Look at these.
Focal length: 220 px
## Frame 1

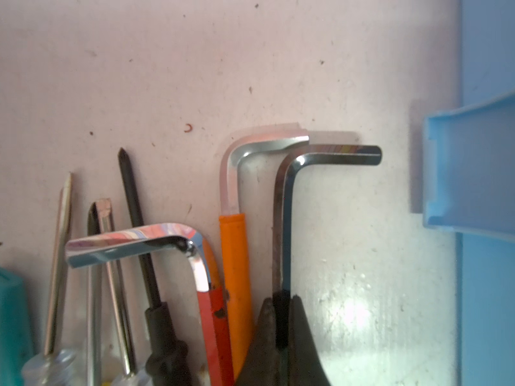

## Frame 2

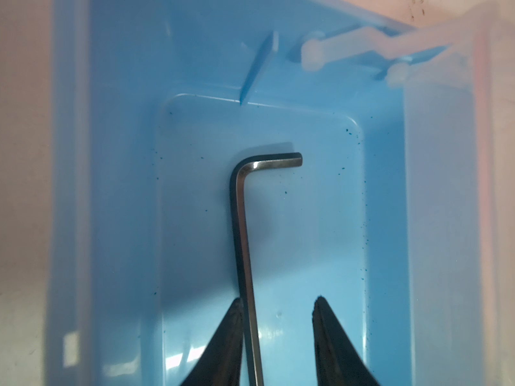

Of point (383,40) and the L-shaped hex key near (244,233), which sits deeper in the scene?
the L-shaped hex key near (244,233)
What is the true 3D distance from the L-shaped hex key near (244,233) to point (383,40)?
~10.6 centimetres
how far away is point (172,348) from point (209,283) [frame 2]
~3.4 centimetres
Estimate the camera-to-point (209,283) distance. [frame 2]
~12.5 centimetres
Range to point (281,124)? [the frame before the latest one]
~10.0 centimetres
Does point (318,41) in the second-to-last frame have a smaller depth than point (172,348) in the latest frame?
yes
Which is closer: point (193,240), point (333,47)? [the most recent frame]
point (333,47)
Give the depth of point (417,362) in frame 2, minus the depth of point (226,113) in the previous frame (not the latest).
2.1 centimetres
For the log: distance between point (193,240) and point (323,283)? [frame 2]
~9.0 centimetres
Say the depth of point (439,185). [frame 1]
~8.6 centimetres
